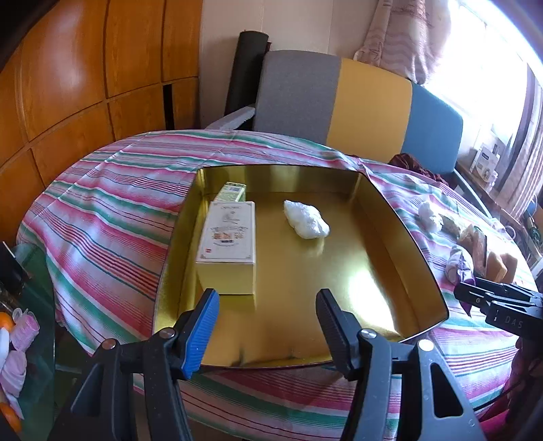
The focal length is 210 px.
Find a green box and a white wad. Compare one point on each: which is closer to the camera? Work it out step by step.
Green box: at (232, 191), depth ≈ 29.0 cm
White wad: at (305, 219), depth ≈ 26.2 cm
Depths: 26.2 < 29.0
Closer to the camera: white wad
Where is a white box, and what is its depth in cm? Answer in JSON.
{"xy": [227, 237], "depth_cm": 19.6}
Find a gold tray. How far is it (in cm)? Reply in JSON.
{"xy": [400, 237], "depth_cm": 23.5}
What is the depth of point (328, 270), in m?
0.243
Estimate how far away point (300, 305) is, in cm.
20.9
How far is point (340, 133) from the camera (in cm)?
86.8
